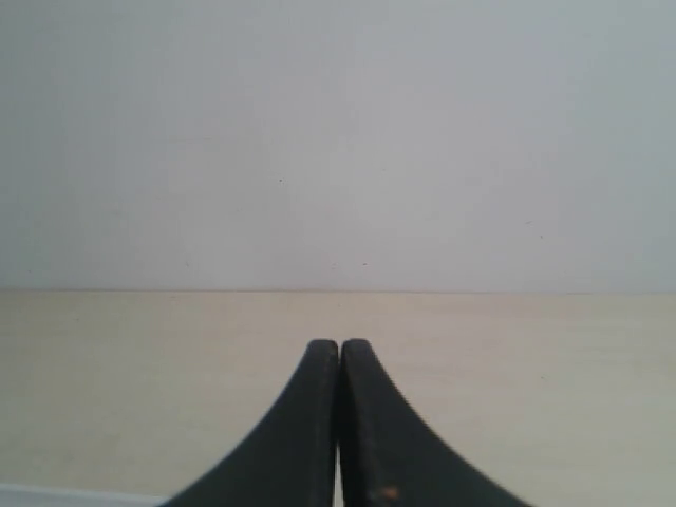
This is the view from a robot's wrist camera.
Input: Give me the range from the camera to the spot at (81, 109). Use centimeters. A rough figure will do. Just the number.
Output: 73
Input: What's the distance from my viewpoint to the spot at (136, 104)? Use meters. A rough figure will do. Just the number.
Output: 0.71
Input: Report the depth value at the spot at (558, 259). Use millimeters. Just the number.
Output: 696
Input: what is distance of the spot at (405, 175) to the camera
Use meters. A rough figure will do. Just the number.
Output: 0.68
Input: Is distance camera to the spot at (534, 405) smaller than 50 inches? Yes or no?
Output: yes
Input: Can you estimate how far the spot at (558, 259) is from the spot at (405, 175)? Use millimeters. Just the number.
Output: 233
